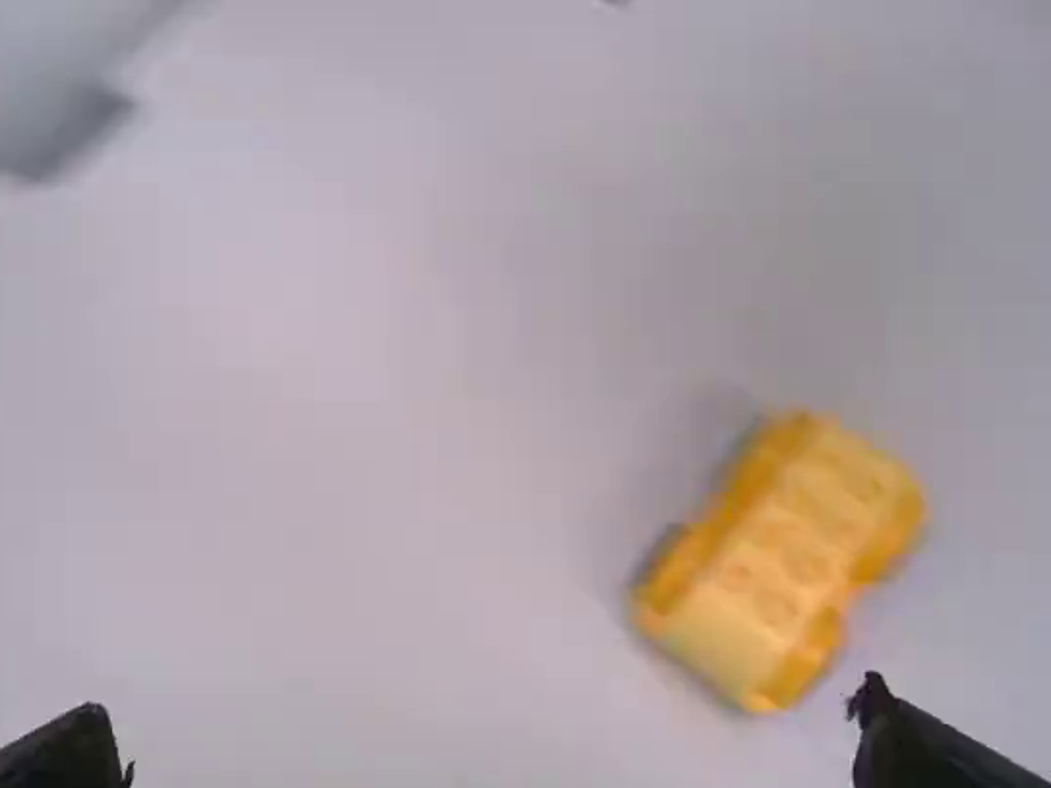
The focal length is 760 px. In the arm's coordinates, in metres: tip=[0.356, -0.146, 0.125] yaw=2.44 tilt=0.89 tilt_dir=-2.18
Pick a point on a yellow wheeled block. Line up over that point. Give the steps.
Yellow wheeled block: at (746, 597)
Spot straight below the gripper: (547, 784)
Gap right in the picture ≈ 0.062 m
Gap up in the picture ≈ 0.049 m
Picture right, in the arm's axes = (cos(yaw), sin(yaw)) = (cos(2.44), sin(2.44)) = (-0.764, 0.645)
Picture up, in the arm's axes = (-sin(yaw), cos(yaw)) = (-0.645, -0.764)
Move = gap right × picture right + gap up × picture up = 0.062 × (-0.764, 0.645) + 0.049 × (-0.645, -0.764) = (-0.079, 0.003) m
New position = tip + move = (0.356, -0.146) + (-0.079, 0.003) = (0.277, -0.143) m
Length of the move = √((-0.079)² + 0.003²) = 0.079 m
Already lined up (within 0.02 m)? 0.079 ≥ 0.02, so no
